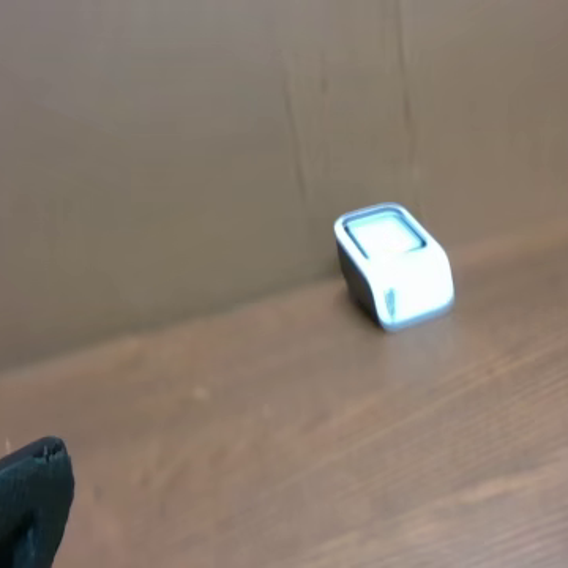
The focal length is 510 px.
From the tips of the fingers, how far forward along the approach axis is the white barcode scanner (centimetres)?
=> About 40.9 cm.
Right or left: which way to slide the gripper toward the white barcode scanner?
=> Right.
